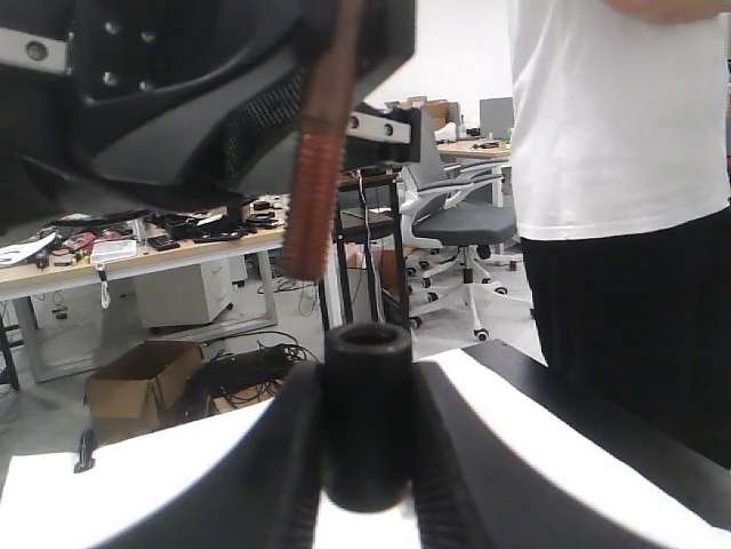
What is the distance between the camera and the black sleeve near (367, 406)?
104 mm.
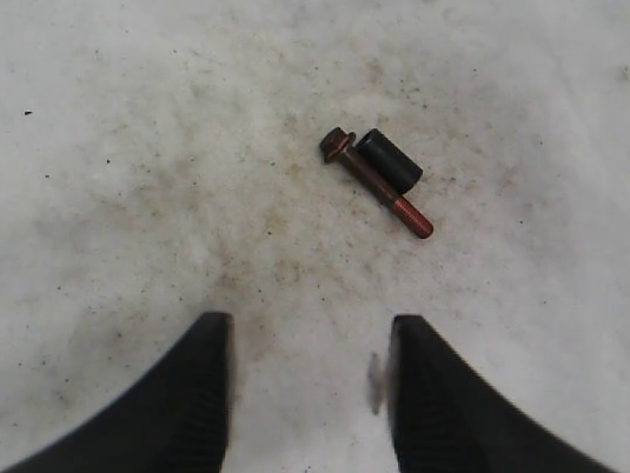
What is the distance between the camera and the black sleeve near (390, 161)?
288 mm.
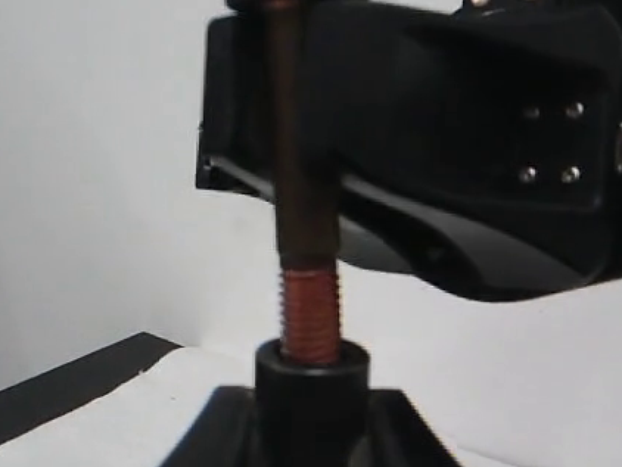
What is the distance between the camera and the black sleeve near (310, 410)?
103 mm.
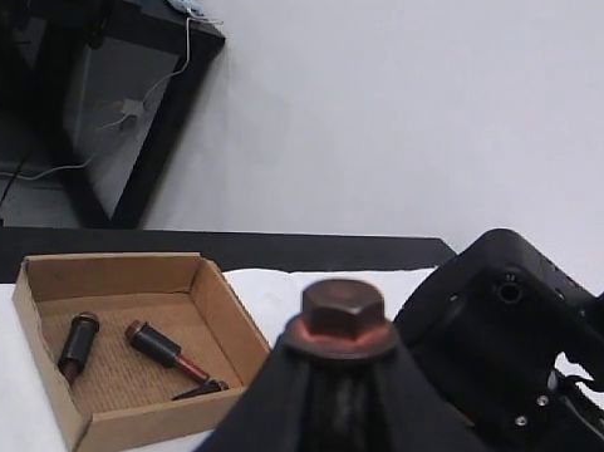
What is the distance between the camera and the point at (313, 265)?
708 mm.
